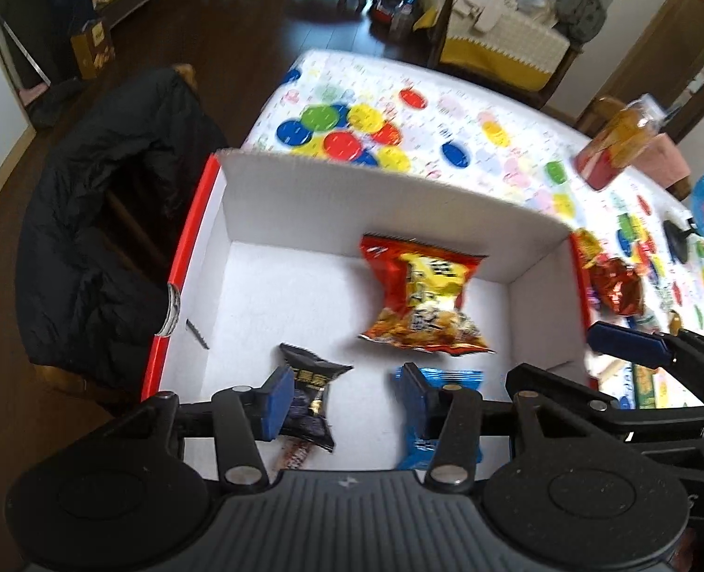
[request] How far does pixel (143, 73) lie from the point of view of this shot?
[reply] ~13.3 in
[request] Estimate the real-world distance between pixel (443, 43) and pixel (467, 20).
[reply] ~8.2 in
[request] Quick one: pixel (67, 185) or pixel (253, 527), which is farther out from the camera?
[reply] Pixel (67, 185)
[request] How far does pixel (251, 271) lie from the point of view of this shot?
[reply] ~11.3 in
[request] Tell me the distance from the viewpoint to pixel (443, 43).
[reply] ~60.2 in
